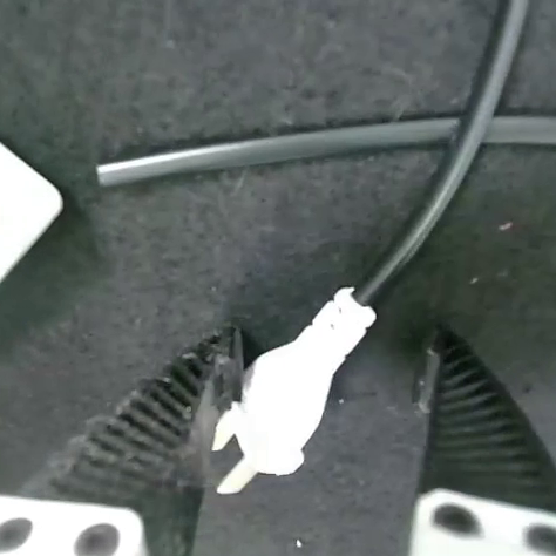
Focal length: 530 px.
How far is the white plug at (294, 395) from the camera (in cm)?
11.8
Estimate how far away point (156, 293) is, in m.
0.11
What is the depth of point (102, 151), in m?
0.10
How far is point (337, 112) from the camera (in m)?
0.09
